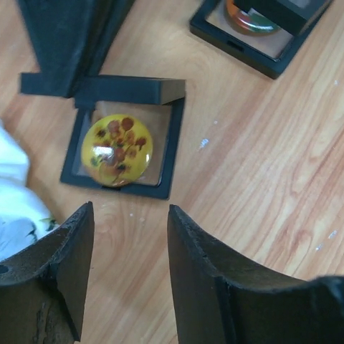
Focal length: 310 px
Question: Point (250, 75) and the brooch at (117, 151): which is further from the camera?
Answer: Point (250, 75).

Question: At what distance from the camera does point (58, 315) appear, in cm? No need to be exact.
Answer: 7 centimeters.

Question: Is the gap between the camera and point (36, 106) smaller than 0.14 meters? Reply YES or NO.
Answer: NO.

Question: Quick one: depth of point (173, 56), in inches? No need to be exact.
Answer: 8 inches.

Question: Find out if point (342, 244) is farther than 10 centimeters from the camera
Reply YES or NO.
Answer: YES.

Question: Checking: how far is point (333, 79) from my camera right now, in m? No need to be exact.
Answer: 0.21 meters.

